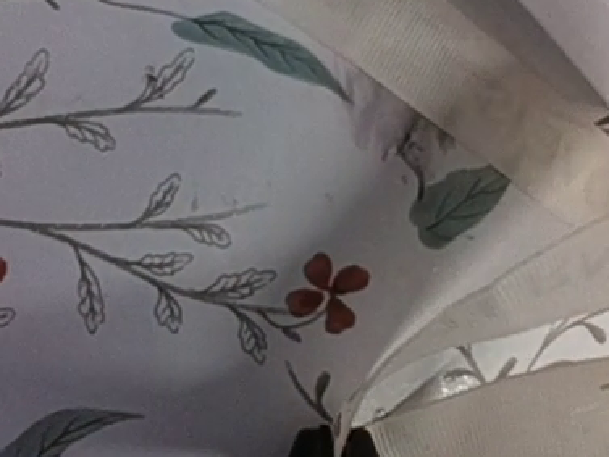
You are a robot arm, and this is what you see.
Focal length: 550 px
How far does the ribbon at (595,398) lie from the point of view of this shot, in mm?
Somewhere near 115 mm.
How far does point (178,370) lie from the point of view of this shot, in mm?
Somewhere near 95 mm.
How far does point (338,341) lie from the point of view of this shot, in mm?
Somewhere near 102 mm.
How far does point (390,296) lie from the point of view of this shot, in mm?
Somewhere near 104 mm.
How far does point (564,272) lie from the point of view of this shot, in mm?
Somewhere near 112 mm.
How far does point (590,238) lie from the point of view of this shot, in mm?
Somewhere near 113 mm.
